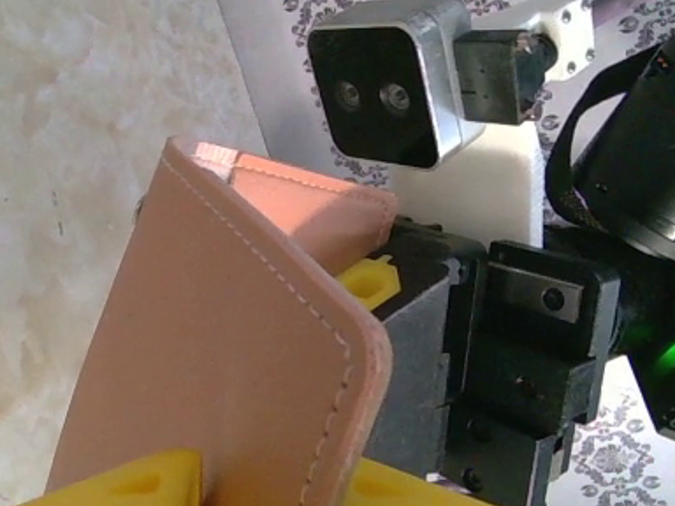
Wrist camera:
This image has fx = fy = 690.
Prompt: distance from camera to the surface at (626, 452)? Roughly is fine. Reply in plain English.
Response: It's about 69 cm away.

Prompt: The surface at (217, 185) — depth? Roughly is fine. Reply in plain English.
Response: I'd say 11 cm.

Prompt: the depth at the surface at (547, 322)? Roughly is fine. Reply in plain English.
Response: Somewhere near 19 cm.

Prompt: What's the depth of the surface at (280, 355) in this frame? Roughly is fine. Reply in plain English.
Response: It's about 8 cm away.

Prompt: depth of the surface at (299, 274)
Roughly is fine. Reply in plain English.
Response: It's about 8 cm away.

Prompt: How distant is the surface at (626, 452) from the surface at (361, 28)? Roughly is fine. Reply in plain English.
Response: approx 63 cm

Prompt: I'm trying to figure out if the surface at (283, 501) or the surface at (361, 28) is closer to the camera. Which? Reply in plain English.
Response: The surface at (283, 501) is closest.

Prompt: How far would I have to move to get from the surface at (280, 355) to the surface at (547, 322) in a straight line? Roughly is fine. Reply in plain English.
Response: Roughly 12 cm in a straight line.

